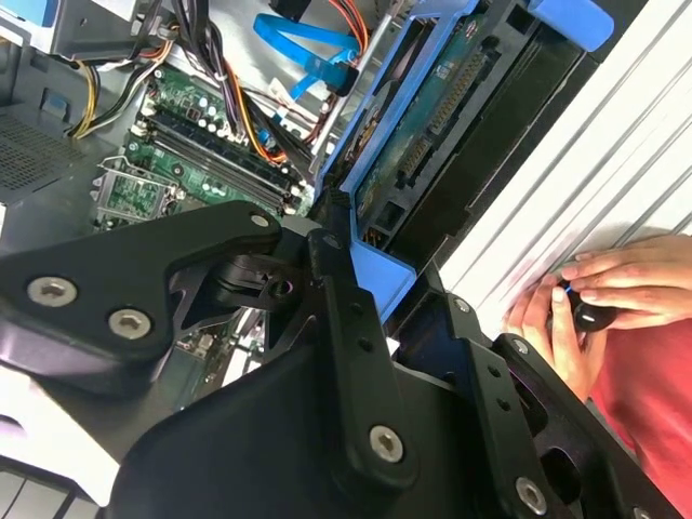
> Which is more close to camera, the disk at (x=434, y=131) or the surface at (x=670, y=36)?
disk at (x=434, y=131)
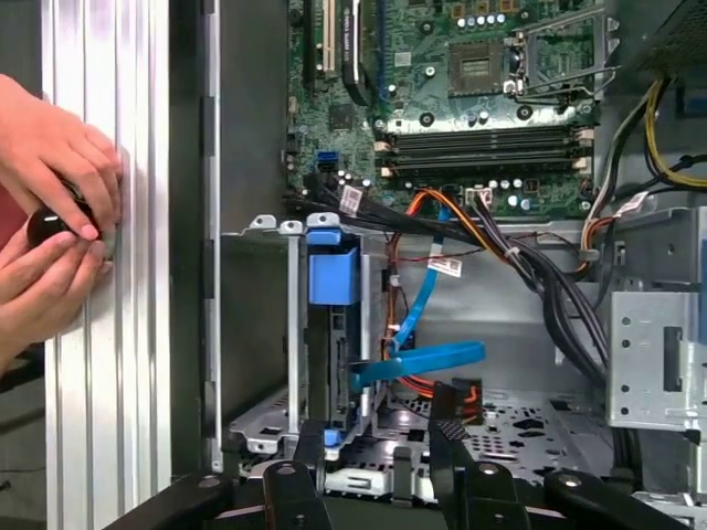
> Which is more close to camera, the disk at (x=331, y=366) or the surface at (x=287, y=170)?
disk at (x=331, y=366)
